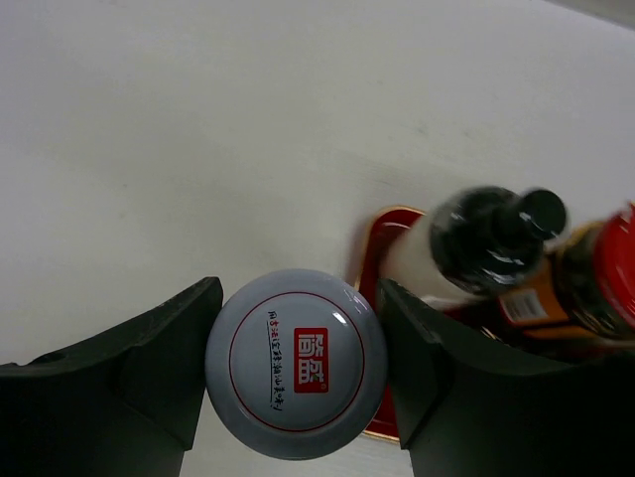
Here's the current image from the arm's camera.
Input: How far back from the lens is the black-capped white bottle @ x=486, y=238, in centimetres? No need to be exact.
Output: That's 19 centimetres.
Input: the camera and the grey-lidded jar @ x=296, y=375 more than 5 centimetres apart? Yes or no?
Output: yes
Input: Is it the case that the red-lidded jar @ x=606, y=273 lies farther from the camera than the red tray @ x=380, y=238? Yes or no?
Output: no
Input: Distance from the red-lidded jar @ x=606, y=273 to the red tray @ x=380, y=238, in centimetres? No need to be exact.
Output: That's roughly 15 centimetres.
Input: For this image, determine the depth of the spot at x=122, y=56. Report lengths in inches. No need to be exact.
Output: Somewhere near 13 inches.
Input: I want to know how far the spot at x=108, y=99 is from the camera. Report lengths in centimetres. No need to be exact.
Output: Estimated at 31 centimetres.
